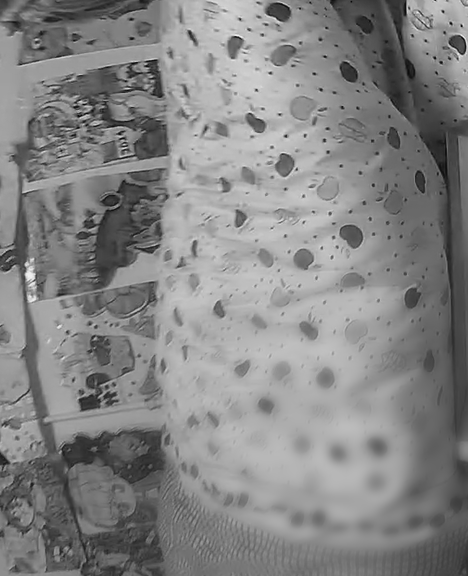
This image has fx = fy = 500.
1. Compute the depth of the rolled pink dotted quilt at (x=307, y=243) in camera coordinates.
Approximately 0.412 m
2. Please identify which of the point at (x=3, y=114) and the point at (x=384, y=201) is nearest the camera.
The point at (x=384, y=201)
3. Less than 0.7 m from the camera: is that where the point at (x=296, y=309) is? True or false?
True
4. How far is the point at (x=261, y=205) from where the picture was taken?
Approximately 0.434 m
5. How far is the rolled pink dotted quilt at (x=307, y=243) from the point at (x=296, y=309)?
Approximately 0.061 m
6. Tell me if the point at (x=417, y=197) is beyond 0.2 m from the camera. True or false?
True
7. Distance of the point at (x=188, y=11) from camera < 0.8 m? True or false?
True
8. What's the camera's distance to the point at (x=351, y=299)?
Approximately 0.404 m
